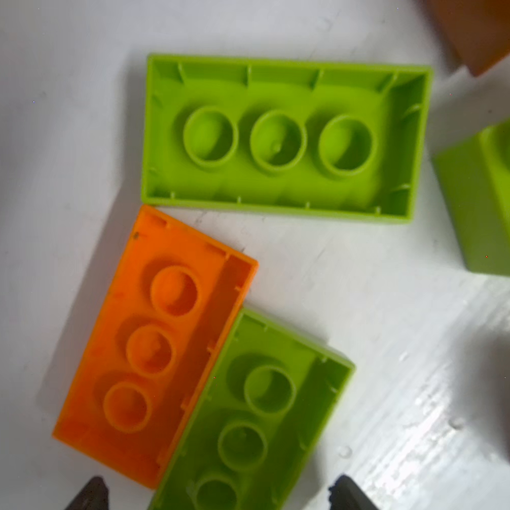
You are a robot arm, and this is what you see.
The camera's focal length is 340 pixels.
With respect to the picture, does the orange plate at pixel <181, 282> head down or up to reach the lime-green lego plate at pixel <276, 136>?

up

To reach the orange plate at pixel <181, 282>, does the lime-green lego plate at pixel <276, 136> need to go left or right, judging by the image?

left

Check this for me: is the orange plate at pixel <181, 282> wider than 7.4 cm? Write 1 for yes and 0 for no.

0

